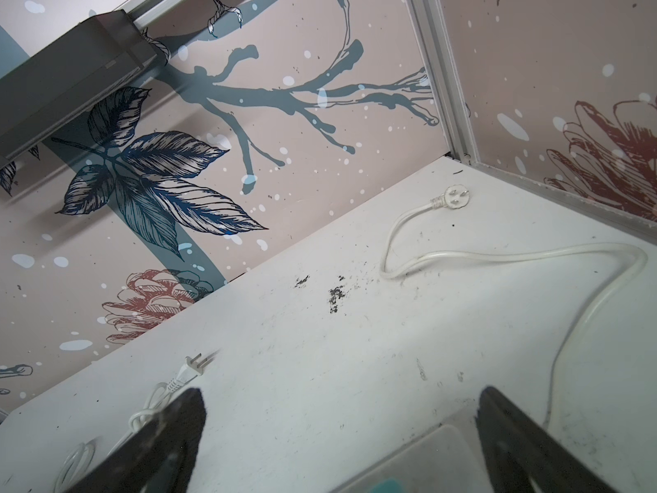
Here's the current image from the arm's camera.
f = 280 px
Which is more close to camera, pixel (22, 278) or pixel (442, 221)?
Pretty sure it's pixel (442, 221).

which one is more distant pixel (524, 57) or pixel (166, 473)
Farther: pixel (524, 57)

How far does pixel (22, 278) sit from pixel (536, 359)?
I get 0.860 m.

